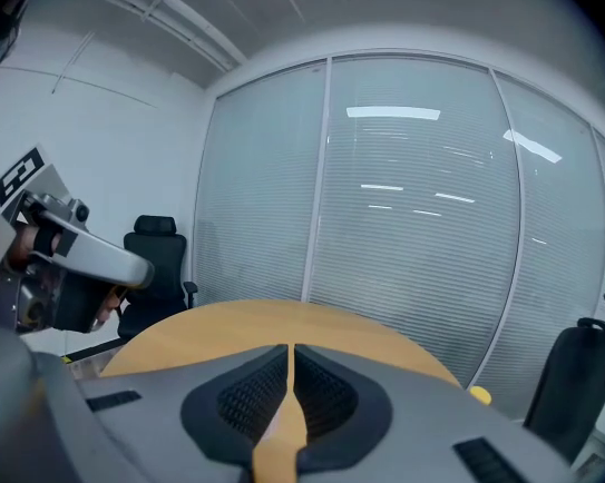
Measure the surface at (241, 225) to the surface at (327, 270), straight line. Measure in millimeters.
Roughly 647 mm
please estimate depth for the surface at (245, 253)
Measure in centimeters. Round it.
Roughly 109 cm
